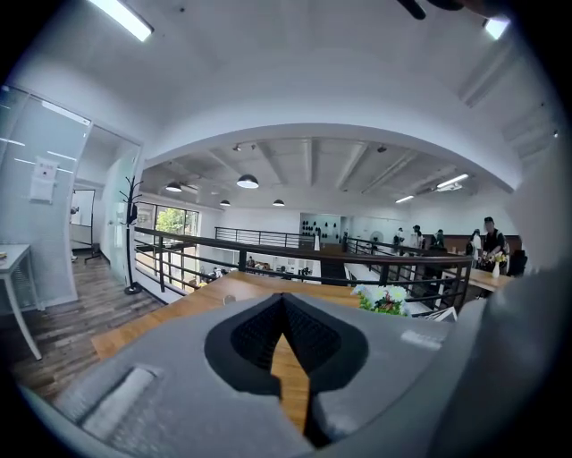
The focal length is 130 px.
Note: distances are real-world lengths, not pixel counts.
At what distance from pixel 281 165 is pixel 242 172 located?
1.91m

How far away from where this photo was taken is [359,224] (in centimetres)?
737.9

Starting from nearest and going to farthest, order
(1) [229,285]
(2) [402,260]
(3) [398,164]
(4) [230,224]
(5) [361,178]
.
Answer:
(1) [229,285] < (2) [402,260] < (3) [398,164] < (5) [361,178] < (4) [230,224]

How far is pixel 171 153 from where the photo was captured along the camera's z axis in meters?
1.63

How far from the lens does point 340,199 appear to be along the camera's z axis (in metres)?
7.25

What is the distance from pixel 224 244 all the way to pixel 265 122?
1397mm

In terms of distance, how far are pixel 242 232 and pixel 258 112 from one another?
771.8 cm

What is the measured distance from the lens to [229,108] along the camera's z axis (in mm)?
1368

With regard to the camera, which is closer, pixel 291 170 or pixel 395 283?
pixel 395 283

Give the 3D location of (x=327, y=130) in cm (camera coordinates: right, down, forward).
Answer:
(44.7, -103.1, 120.7)

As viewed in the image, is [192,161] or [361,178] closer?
[192,161]

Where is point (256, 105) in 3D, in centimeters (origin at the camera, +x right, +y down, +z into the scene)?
(-35.2, -149.5, 128.8)

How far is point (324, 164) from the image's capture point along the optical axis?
16.351 feet

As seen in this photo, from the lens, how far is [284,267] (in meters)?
8.28

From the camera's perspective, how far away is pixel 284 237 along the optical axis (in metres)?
8.12

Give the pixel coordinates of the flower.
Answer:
(383, 300)

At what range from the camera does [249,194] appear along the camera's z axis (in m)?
8.05

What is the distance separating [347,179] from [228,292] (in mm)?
6587
